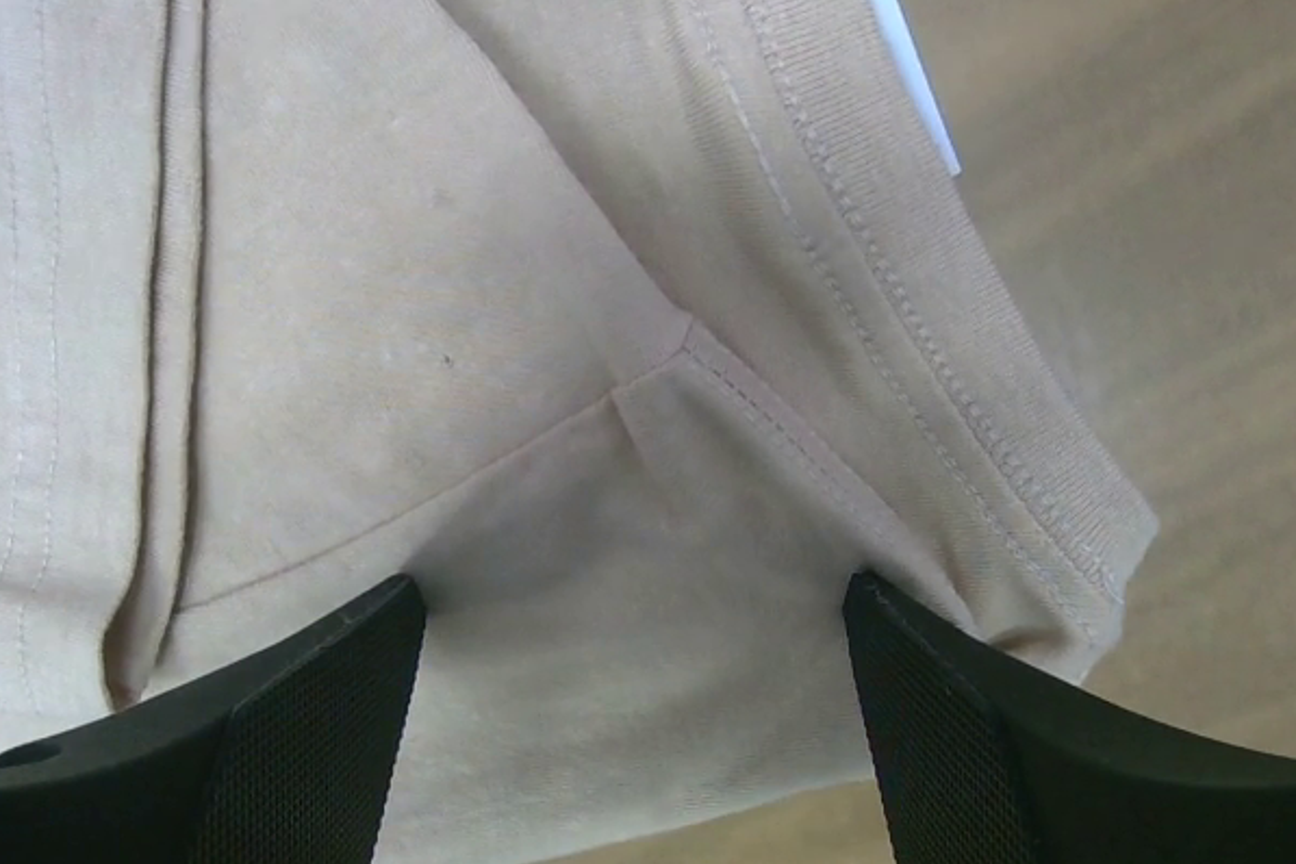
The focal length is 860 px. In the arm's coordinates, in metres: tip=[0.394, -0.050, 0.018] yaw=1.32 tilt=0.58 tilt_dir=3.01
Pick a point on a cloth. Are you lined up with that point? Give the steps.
Cloth: at (563, 291)
Spot straight below the gripper: (630, 588)
Offset right in the picture ≈ -0.009 m
Offset up in the picture ≈ 0.051 m
Picture right, in the arm's axes = (cos(yaw), sin(yaw)) = (cos(1.32), sin(1.32)) = (0.248, 0.969)
Picture up, in the arm's axes = (-sin(yaw), cos(yaw)) = (-0.969, 0.248)
Move = offset right × picture right + offset up × picture up = -0.009 × (0.248, 0.969) + 0.051 × (-0.969, 0.248) = (-0.052, 0.004) m
New position = tip + move = (0.394, -0.050) + (-0.052, 0.004) = (0.342, -0.046) m
Distance to move = √((-0.052)² + 0.004²) = 0.052 m
Lined up (within 0.02 m)? 0.052 ≥ 0.02, so no
